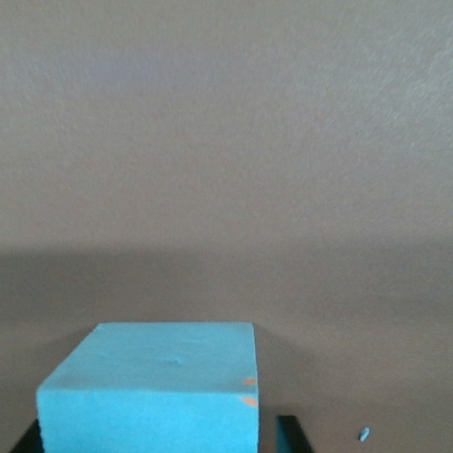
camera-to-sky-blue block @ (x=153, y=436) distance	12.0 centimeters
